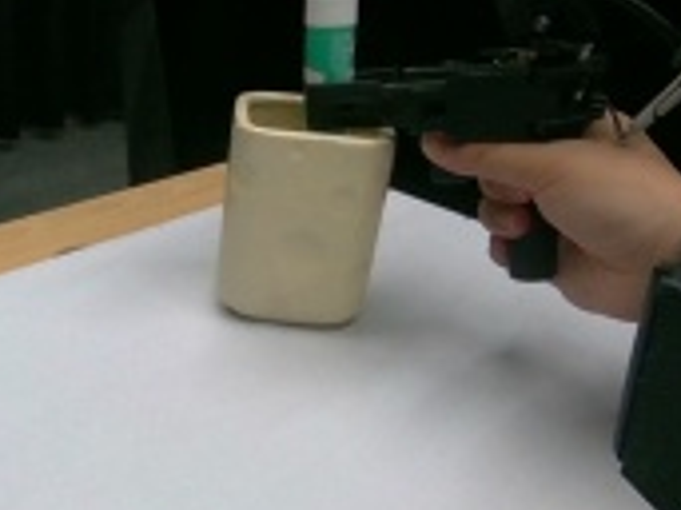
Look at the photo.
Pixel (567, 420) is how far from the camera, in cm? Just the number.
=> 43.8
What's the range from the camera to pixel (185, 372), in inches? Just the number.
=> 16.6
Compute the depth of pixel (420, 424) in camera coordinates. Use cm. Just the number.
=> 41.5
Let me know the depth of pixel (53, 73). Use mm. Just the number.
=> 2597
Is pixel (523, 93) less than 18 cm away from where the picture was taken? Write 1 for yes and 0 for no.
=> 0
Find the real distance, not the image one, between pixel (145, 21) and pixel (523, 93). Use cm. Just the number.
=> 129.8
